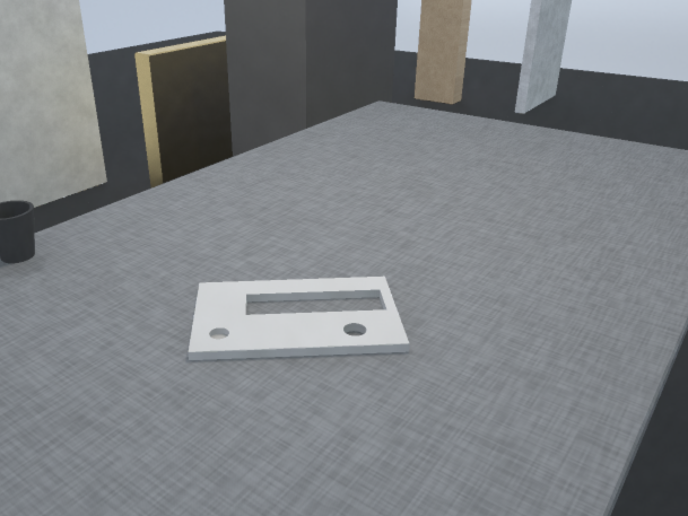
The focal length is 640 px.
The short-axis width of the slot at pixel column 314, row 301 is 3.6 centimeters.
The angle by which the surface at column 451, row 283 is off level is 0 degrees.
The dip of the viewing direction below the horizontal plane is 28 degrees.
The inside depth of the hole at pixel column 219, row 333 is 0.6 centimeters.
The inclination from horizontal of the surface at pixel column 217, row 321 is 0 degrees.
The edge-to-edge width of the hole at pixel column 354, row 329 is 2.0 centimeters.
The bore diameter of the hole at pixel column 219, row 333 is 1.7 centimeters.
